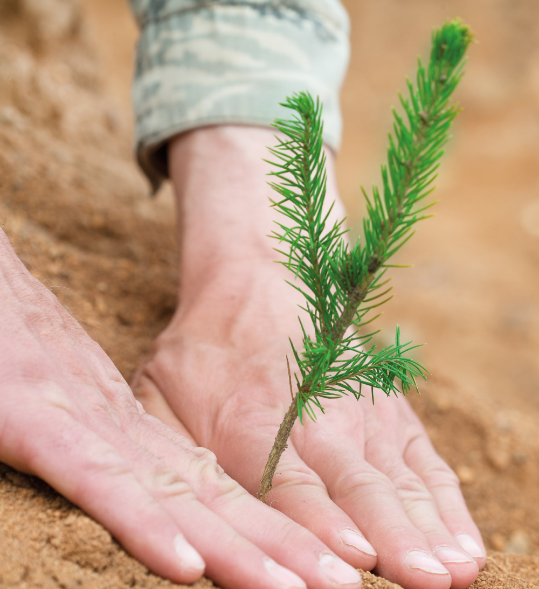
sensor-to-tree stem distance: 29cm.
